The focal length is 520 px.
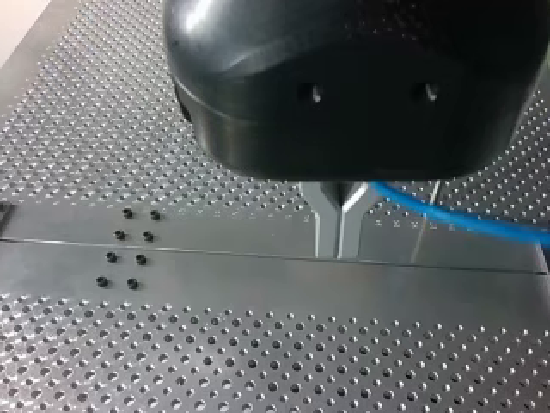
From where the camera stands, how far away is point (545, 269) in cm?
52.4

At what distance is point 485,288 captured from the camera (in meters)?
0.513

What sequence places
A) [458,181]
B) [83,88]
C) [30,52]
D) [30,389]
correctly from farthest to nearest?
[30,52]
[83,88]
[458,181]
[30,389]

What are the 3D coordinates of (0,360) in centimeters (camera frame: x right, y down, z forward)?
(-24.3, 13.7, 47.3)

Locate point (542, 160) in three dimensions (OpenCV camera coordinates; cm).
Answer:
(32.8, -5.6, 63.2)

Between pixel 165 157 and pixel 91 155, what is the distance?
0.293 ft

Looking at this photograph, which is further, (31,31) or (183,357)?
(31,31)

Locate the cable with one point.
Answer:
(487, 233)

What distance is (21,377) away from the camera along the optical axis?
0.462 m

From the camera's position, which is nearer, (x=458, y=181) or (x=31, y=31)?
(x=458, y=181)

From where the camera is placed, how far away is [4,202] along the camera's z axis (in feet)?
1.959

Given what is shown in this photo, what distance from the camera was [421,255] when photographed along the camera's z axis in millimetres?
542

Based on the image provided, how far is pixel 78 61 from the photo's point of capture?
0.785m

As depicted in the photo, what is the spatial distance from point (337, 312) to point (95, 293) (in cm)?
23.7

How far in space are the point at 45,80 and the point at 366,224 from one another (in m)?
0.499

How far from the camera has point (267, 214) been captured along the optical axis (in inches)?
22.95

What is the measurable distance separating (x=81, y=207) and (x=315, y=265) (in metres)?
0.270

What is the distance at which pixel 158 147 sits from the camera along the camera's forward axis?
2.165ft
